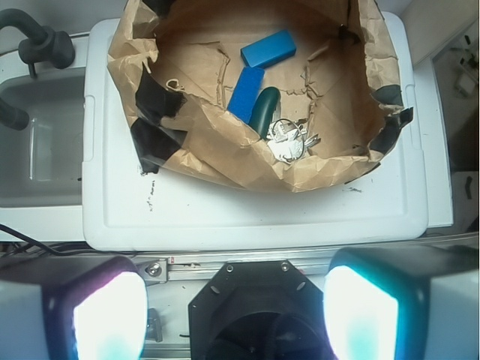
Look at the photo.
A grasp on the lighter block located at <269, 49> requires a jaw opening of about 1.4 inches.
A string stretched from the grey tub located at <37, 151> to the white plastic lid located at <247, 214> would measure 11.3 inches.
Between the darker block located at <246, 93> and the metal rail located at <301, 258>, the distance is 7.9 inches.
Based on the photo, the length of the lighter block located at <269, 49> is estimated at 2.6 inches.
